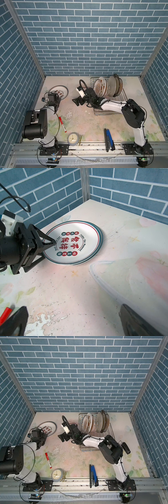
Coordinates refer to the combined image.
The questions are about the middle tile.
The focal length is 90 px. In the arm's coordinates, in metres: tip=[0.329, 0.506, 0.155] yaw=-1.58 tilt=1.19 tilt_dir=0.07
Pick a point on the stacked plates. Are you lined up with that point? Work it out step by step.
Stacked plates: pixel (75, 243)
Where the gripper would land if lowered straight down: (84, 327)
Offset right in the picture ≈ -0.008 m
Offset up in the picture ≈ 0.227 m
Picture right, in the arm's axes = (cos(yaw), sin(yaw)) = (cos(-1.58), sin(-1.58)) = (-0.009, -1.000)
Picture up, in the arm's axes = (-sin(yaw), cos(yaw)) = (1.000, -0.009)
Move = offset right × picture right + offset up × picture up = -0.008 × (-0.009, -1.000) + 0.227 × (1.000, -0.009) = (0.227, 0.006) m
Target = tip + move = (0.329, 0.506) + (0.227, 0.006) = (0.556, 0.512) m
Length of the move = √(0.227² + 0.006²) = 0.227 m
Lined up (within 0.02 m)? 0.227 ≥ 0.02, so no
